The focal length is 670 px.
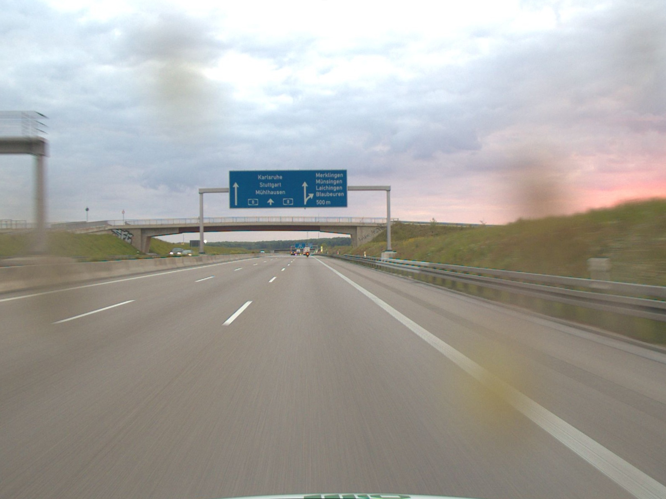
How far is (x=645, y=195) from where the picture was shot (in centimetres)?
2793

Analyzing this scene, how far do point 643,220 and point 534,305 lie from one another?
10.6m

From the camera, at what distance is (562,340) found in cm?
1164

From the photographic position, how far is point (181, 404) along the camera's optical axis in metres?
6.64

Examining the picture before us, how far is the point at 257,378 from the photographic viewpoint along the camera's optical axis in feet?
26.3

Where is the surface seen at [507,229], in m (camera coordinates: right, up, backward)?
(10.68, 1.18, -41.44)

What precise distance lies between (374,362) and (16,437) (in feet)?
16.3

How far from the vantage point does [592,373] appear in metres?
8.58

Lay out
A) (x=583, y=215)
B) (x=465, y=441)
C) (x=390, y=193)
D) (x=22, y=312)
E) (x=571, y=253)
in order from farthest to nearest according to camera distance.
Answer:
(x=390, y=193) → (x=583, y=215) → (x=571, y=253) → (x=22, y=312) → (x=465, y=441)

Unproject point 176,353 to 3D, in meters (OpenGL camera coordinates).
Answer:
(-2.33, -1.48, -9.96)

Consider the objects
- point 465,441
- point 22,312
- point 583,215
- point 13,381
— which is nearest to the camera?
point 465,441

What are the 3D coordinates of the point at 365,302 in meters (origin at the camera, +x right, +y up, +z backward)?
(0.97, -1.48, -19.92)

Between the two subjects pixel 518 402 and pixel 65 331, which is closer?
pixel 518 402

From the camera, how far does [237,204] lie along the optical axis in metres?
73.0

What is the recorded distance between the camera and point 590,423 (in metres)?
6.09

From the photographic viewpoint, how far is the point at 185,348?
10347 millimetres

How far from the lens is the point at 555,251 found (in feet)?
90.3

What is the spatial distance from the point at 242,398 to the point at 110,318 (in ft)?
29.2

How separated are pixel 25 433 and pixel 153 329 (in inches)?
288

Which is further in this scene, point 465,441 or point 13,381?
point 13,381

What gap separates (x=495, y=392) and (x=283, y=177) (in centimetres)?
6682

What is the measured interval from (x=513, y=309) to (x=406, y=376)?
10.3 m

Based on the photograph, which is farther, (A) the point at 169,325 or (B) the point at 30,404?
(A) the point at 169,325
